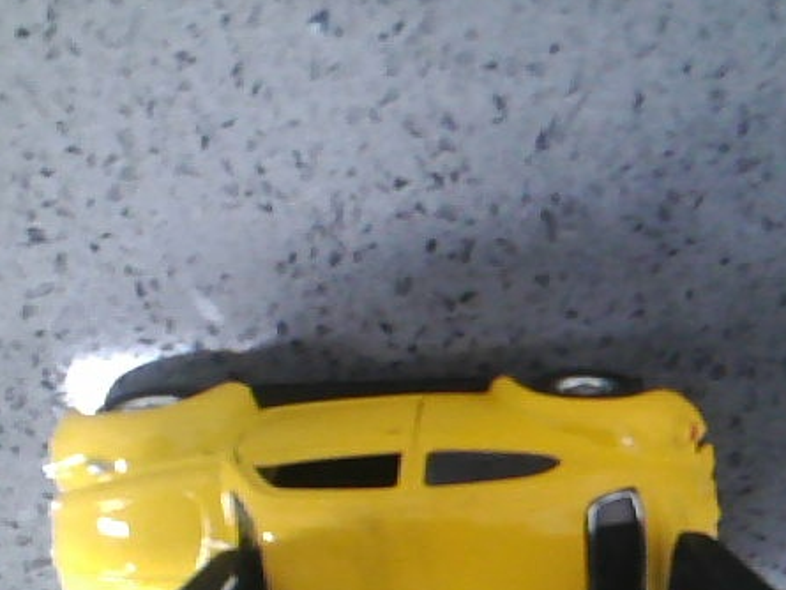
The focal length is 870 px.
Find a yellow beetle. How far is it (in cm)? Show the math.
Pixel: (467, 544)
Edge pixels: (56, 558), (674, 542)
Size in the image = sqrt((674 - 56)^2 + (558 - 542)^2) = 618 px
True size: about 8.5 cm
Distance = focal length * true size / size in the image = 870 * 8.5 / 618 = 12.0 cm
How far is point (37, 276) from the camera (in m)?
0.142
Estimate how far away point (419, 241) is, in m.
0.141
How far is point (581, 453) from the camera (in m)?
0.117
